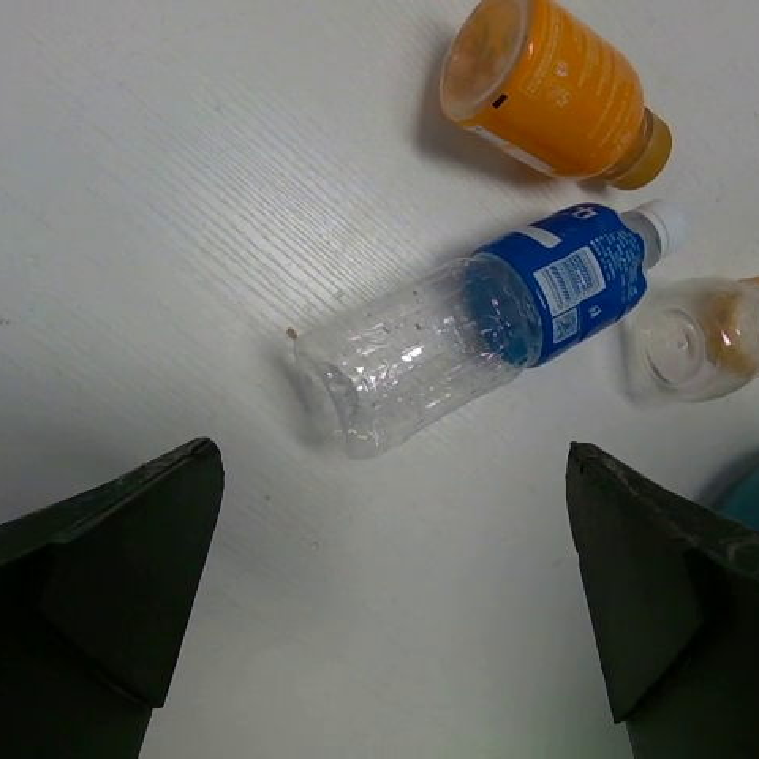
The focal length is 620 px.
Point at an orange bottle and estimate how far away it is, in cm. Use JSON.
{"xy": [549, 87], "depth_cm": 25.7}
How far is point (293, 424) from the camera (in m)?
0.297
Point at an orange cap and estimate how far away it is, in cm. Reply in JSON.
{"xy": [649, 154], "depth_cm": 30.9}
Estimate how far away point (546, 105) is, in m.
0.261
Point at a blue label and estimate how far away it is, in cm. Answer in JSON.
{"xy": [581, 280], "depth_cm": 27.4}
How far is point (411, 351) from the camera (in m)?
0.309
